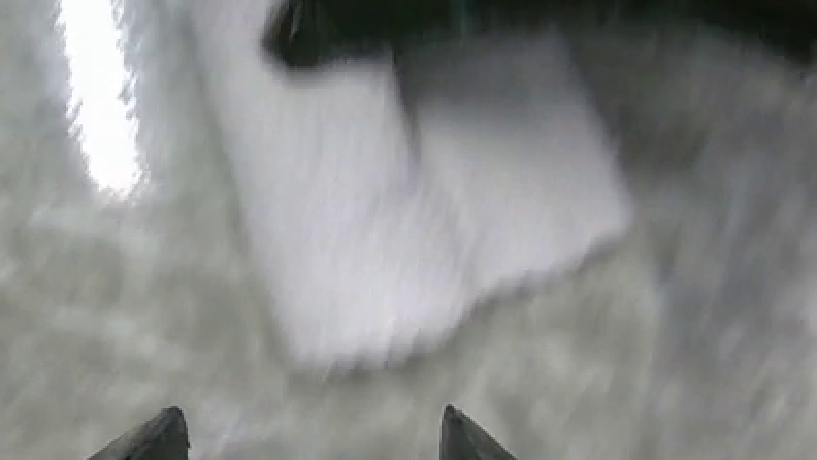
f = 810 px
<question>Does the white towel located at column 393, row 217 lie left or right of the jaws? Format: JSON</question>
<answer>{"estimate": "right"}</answer>
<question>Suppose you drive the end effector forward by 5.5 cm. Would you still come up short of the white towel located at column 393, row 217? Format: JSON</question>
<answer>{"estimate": true}</answer>
